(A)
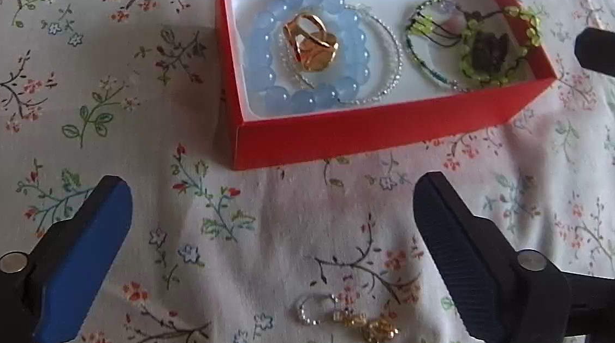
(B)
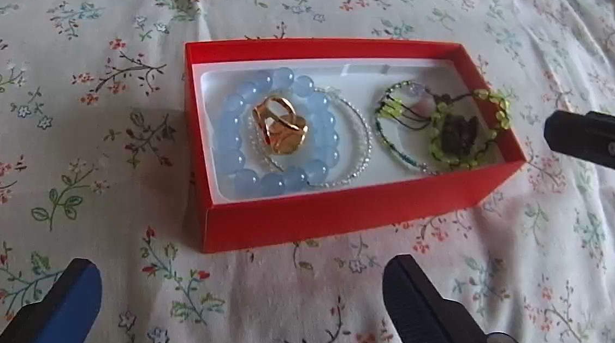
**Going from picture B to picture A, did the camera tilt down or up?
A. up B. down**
B

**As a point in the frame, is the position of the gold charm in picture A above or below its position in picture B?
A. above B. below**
A

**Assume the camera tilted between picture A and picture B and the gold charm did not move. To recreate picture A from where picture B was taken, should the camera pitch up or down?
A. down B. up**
A

